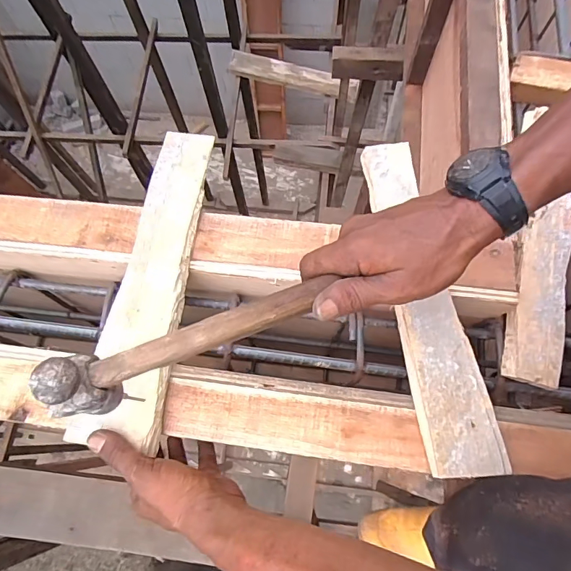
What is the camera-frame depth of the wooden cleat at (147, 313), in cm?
43.7
